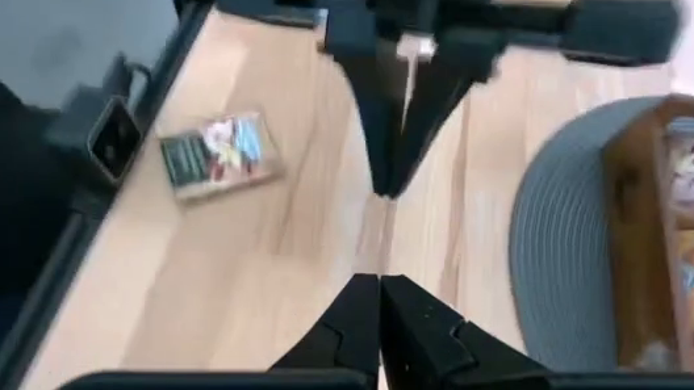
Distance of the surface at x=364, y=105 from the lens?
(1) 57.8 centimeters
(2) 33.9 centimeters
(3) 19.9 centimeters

(3) 19.9 centimeters

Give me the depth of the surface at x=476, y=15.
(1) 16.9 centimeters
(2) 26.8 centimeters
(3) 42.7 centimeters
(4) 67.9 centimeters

(1) 16.9 centimeters

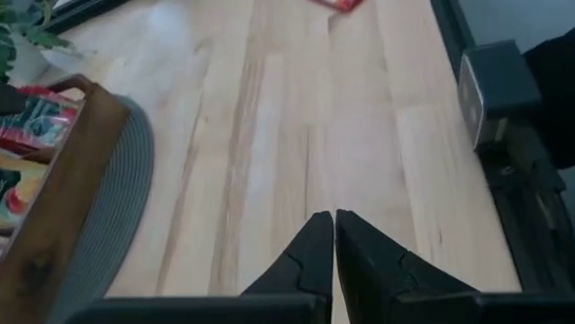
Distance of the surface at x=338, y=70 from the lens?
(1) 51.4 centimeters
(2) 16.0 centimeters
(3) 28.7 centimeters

(3) 28.7 centimeters

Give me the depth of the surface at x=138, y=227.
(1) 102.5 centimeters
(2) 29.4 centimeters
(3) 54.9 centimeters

(2) 29.4 centimeters

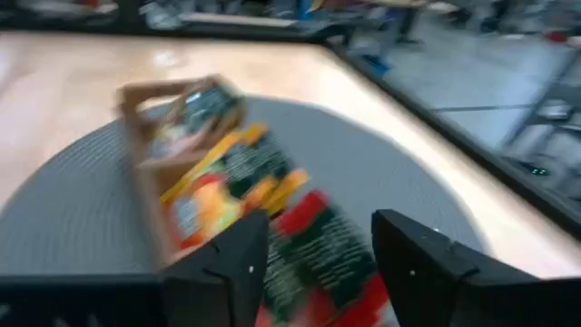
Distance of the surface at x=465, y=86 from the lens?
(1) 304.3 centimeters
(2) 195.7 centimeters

(1) 304.3 centimeters

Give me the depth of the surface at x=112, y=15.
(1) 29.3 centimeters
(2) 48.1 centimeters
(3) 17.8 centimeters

(2) 48.1 centimeters

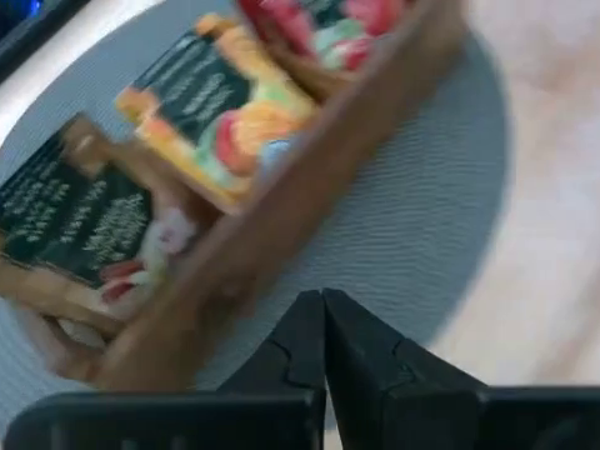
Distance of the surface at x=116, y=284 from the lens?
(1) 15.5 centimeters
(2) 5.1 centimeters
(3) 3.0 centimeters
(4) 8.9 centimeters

(1) 15.5 centimeters

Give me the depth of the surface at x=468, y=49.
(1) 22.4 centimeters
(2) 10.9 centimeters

(1) 22.4 centimeters

